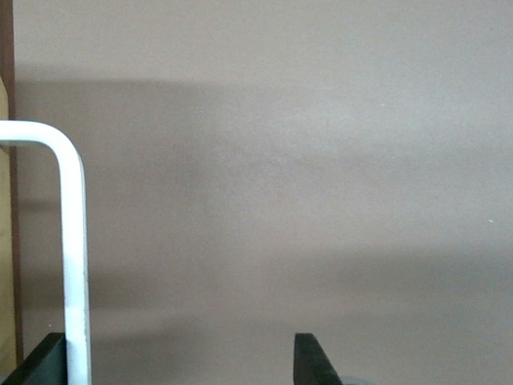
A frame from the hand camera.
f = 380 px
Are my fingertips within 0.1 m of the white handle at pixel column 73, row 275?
yes
